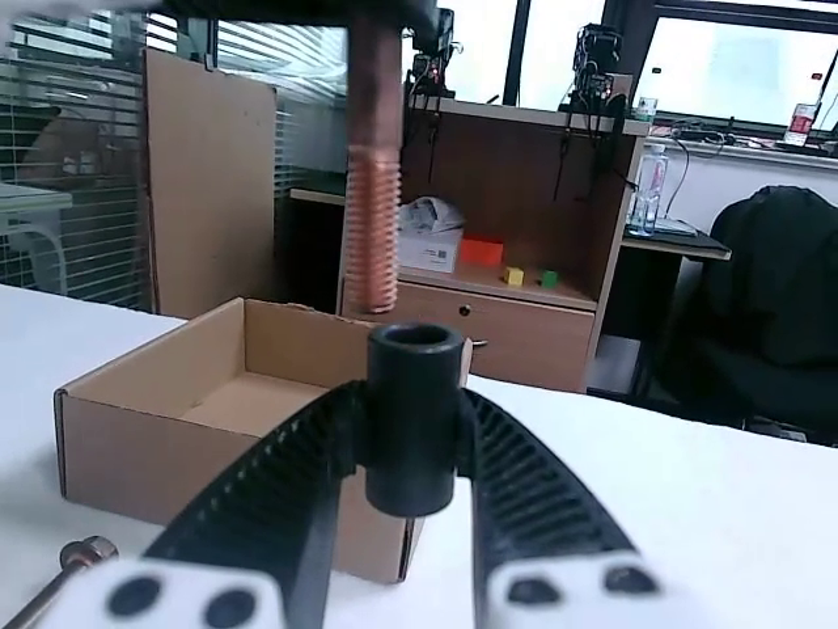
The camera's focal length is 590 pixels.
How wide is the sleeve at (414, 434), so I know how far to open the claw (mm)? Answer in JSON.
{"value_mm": 20}
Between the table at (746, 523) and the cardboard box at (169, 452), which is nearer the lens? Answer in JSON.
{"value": "cardboard box"}
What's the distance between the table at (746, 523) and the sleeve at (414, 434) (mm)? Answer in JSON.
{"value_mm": 271}
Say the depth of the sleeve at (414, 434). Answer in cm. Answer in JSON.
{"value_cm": 12.2}
